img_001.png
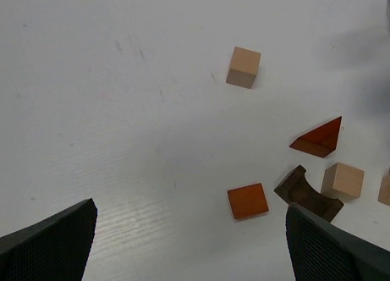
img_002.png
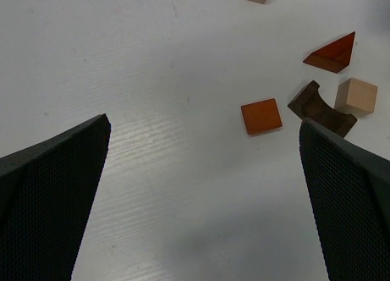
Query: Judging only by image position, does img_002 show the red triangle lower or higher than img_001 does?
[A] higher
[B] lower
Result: [A]
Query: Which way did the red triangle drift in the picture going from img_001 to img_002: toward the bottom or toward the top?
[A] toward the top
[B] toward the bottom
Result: [A]
